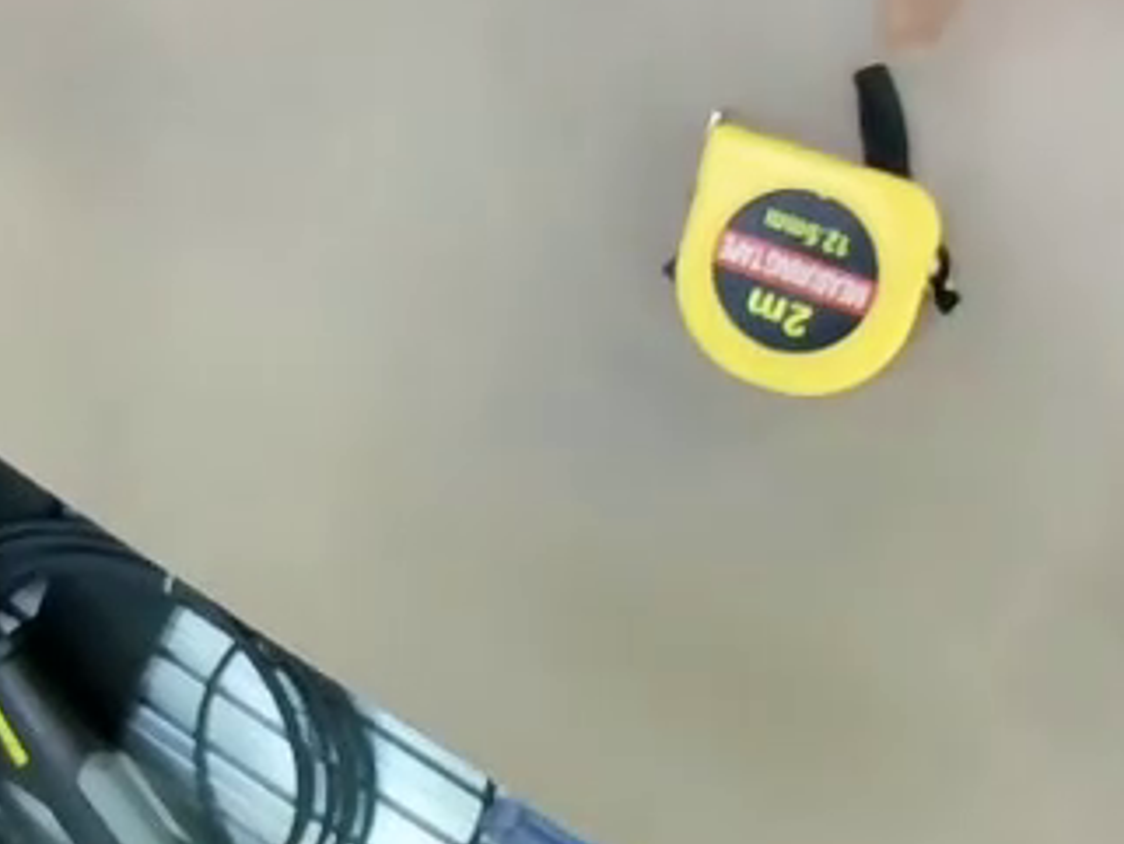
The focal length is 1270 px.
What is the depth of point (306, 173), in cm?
33.4
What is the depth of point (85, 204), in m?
0.354
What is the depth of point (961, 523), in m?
0.317
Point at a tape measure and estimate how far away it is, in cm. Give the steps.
Position in the image: (810, 260)
Edges: (768, 137), (849, 386)
Apparent size = √((849 − 768)² + (386 − 137)²) = 262 px
Real size ≈ 6.2 cm
Distance from the camera = focal length × real size / apparent size = 1270 × 6.2 / 262 = 30.1 cm
